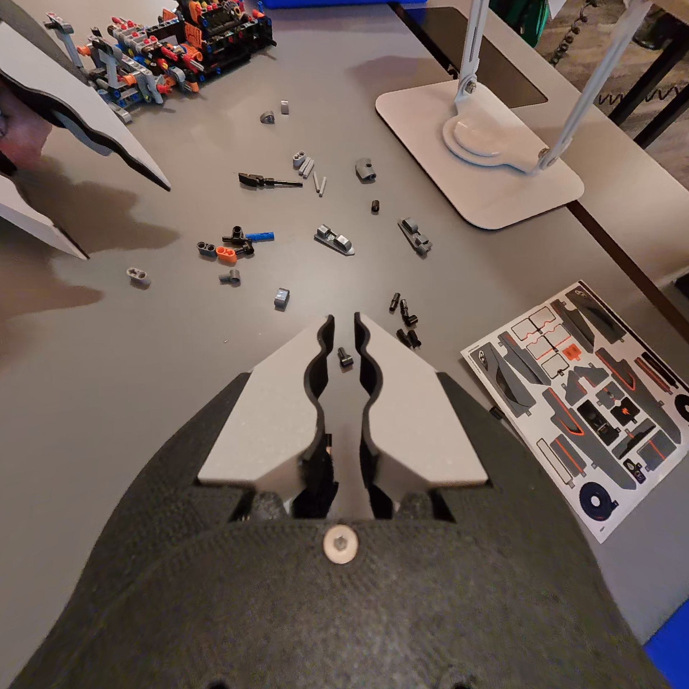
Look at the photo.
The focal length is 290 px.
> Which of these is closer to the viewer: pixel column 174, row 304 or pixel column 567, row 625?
Pixel column 567, row 625
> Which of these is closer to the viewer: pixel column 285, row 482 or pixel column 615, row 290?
Pixel column 285, row 482
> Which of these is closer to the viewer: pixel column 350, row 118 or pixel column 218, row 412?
Pixel column 218, row 412
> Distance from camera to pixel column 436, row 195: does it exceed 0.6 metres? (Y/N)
N
